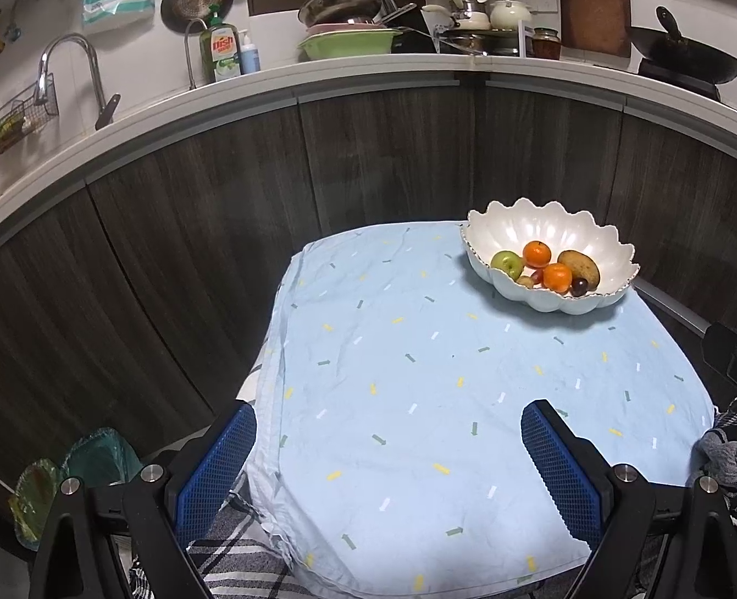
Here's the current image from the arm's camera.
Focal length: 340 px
**how far away is the point at x=439, y=556 from the camera in this shot
Use a full sentence.**
The z-distance from the camera to the point at x=439, y=556 is 213 millimetres.

**Answer this for the image: the point at x=183, y=91 closer to the camera than the point at x=526, y=132? True or false?**
false

**Would you say the point at x=165, y=430 or the point at x=558, y=310 is farther from the camera? Use a full sentence.**
Out of the point at x=165, y=430 and the point at x=558, y=310, the one further from the camera is the point at x=165, y=430.

**I'm wondering how far the point at x=269, y=581 is from the point at x=439, y=556. Use a full sentence.**
The direct distance between the point at x=439, y=556 and the point at x=269, y=581 works out to 140 millimetres.

**What is the distance between the camera and the point at x=427, y=100? Use a full sentence.**
The point at x=427, y=100 lies at roughly 649 millimetres from the camera.

**What distance separates the point at x=165, y=430 from the point at x=526, y=132? Use a full sentence.**
The distance from the point at x=165, y=430 to the point at x=526, y=132 is 1119 millimetres.

**What distance is the point at x=269, y=581 from the camera at? Use a full sentence.**
As far as I can tell, the point at x=269, y=581 is 188 millimetres from the camera.

**Could you tell me how far apart the point at x=183, y=91 and the point at x=558, y=310 really are? Use a full sentence.**
As the crow flies, the point at x=183, y=91 to the point at x=558, y=310 is 1067 millimetres.

